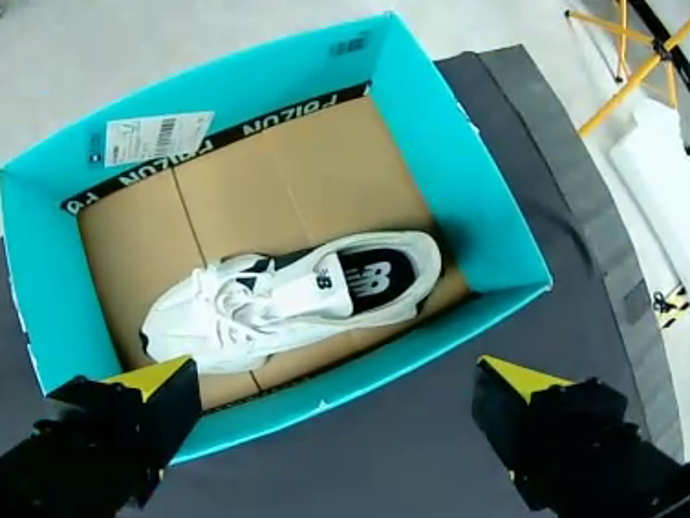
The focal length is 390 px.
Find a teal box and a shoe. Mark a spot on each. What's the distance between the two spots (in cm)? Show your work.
Teal box: at (458, 169), depth ≈ 33.6 cm
Shoe: at (284, 293), depth ≈ 30.7 cm
Offset in the image plane ≈ 18.6 cm
Depth offset = 33.6 − 30.7 = 2.9 cm
Distance = √(offset in the image plane² + depth offset²) = √(18.6² + 2.9²) = 18.8 cm
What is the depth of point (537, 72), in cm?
52.1
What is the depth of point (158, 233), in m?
0.397
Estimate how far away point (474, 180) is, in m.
0.318
